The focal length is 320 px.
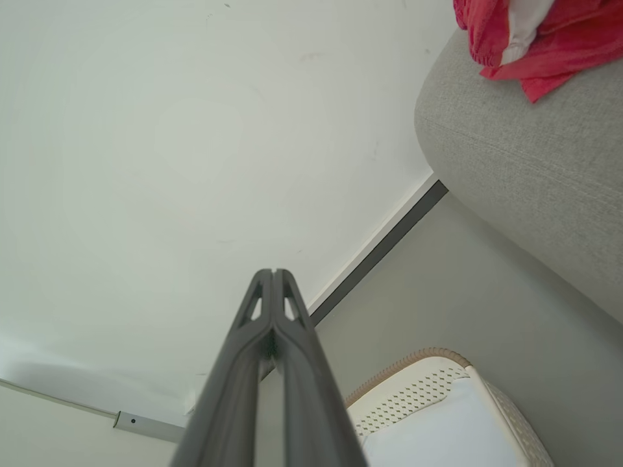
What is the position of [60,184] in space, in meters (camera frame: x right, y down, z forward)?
(-0.530, -0.106, 0.620)

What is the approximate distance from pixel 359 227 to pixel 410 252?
5.21 inches

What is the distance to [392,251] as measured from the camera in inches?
32.90

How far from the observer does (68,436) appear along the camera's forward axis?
0.696m

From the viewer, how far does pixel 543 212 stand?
0.253 meters

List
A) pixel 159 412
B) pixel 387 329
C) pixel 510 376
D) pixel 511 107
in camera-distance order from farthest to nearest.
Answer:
pixel 159 412, pixel 387 329, pixel 510 376, pixel 511 107

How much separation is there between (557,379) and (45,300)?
107.8 centimetres

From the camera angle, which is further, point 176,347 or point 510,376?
point 176,347

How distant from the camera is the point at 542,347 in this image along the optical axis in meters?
0.467

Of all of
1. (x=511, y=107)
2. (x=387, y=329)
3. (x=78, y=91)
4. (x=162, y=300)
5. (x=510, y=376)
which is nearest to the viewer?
(x=511, y=107)

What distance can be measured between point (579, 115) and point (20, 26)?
76.1cm

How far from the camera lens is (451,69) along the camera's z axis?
361 mm

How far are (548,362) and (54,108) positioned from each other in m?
0.916

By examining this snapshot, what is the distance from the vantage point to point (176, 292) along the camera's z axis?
2.629ft

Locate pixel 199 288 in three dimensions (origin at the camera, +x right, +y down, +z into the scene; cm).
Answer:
(-29.6, 14.6, 80.7)

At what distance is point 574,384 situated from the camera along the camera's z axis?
0.415m

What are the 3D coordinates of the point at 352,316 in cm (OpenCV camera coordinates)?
(10.5, 21.9, 83.7)

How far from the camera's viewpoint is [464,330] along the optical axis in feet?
1.891

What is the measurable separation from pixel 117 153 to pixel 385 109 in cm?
54.3

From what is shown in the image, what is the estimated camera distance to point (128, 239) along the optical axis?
70.6cm

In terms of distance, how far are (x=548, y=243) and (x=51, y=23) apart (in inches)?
29.71

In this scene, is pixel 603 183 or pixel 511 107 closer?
pixel 603 183

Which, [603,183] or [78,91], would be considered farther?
[78,91]
